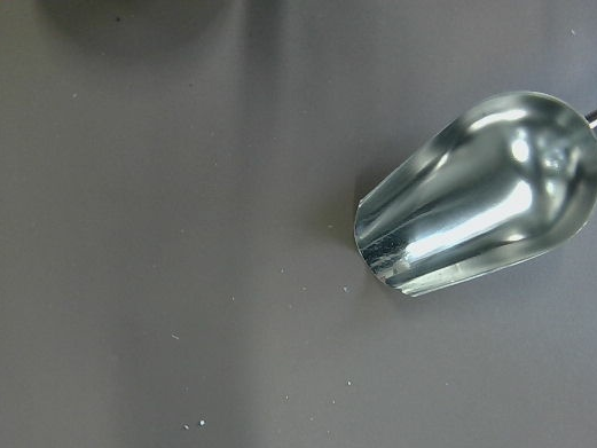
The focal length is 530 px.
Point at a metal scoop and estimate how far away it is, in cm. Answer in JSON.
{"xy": [479, 196], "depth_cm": 32.3}
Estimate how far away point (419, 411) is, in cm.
35.2
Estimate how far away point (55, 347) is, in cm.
35.7
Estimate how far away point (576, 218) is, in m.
0.314
